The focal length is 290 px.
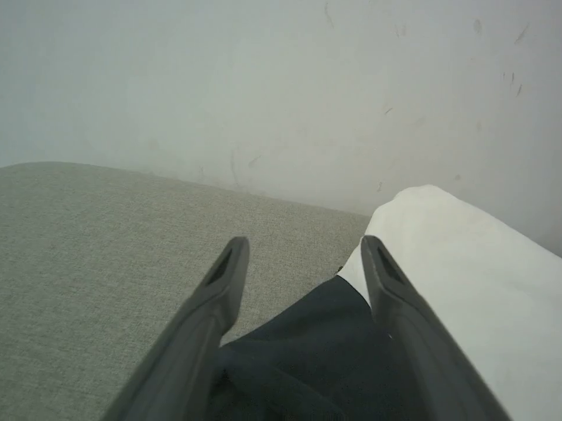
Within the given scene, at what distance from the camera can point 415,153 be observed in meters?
0.46

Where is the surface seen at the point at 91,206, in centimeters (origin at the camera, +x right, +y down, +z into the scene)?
(-19.6, -0.4, 31.9)

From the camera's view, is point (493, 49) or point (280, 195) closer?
point (493, 49)

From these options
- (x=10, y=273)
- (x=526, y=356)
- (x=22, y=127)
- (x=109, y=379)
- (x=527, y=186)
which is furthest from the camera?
(x=22, y=127)

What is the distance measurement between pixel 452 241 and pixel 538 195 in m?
0.35

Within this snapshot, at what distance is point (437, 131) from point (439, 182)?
0.301 feet

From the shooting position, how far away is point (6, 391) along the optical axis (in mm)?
161

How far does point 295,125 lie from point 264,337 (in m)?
0.36

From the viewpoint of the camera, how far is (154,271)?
0.24m

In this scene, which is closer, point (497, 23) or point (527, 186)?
point (497, 23)

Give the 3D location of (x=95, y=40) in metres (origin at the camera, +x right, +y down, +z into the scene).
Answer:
(-0.278, -0.256, 0.448)

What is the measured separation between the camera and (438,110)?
415mm

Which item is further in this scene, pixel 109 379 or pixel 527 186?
pixel 527 186

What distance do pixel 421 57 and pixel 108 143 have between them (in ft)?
1.75

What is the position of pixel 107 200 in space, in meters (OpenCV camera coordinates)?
(-0.188, -0.011, 0.334)

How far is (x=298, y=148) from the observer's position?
0.49m

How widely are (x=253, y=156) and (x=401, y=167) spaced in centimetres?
25.5

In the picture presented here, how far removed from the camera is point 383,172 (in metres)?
0.48

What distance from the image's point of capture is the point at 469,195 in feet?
1.57

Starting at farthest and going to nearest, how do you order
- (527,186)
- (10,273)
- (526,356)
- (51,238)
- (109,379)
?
(527,186) > (51,238) > (10,273) > (526,356) > (109,379)

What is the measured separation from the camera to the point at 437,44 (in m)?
0.37

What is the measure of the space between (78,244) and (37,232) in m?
0.04

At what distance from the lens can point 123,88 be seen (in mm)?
482
